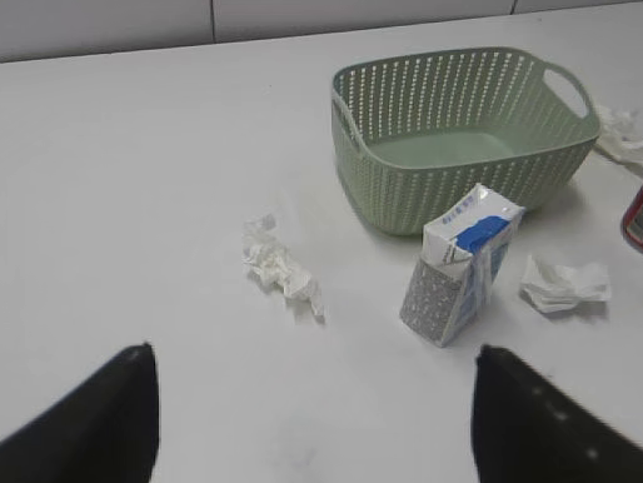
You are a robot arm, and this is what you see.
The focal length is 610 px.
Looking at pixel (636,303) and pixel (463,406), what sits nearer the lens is pixel (463,406).
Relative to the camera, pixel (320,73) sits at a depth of 27.8 in.
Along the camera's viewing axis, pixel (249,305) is 18.8 in out.
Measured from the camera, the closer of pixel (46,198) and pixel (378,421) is pixel (378,421).
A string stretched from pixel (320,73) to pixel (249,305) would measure 13.4 in.
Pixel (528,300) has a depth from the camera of 19.7 in.
